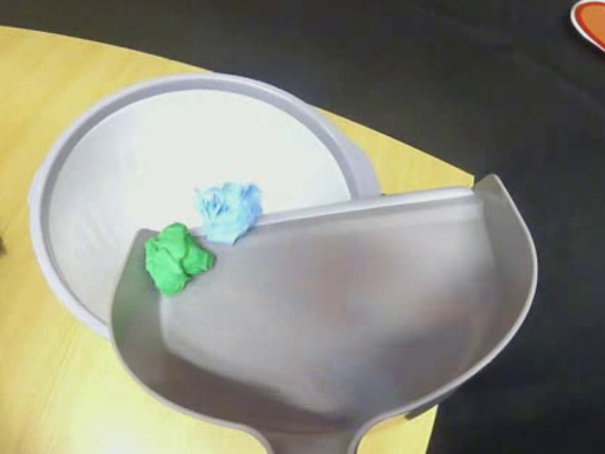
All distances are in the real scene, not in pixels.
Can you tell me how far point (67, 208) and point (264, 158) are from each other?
6.16 inches

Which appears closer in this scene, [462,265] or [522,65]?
[462,265]

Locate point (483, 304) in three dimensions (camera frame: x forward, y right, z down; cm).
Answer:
(16.8, 7.4, 3.4)

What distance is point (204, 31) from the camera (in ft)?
1.784

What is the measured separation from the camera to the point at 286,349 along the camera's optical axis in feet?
0.569

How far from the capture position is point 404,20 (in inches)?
16.15

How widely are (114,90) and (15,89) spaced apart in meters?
0.165

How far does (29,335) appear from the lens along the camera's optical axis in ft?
1.331

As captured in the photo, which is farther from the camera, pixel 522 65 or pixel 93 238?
pixel 522 65

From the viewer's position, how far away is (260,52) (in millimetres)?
550

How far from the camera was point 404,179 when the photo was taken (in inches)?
24.91

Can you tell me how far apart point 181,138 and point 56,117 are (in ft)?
1.094

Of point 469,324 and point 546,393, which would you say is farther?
point 546,393

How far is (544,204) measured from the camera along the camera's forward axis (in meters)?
0.620

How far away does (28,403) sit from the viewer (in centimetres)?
37.2

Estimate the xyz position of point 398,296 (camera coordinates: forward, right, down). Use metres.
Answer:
(0.177, 0.040, 0.032)

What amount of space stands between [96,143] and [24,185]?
25.7 cm

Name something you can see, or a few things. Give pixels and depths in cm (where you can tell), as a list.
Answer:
- dustpan [329, 314]: 17.9 cm
- green paper ball [174, 256]
- blue paper ball [229, 210]
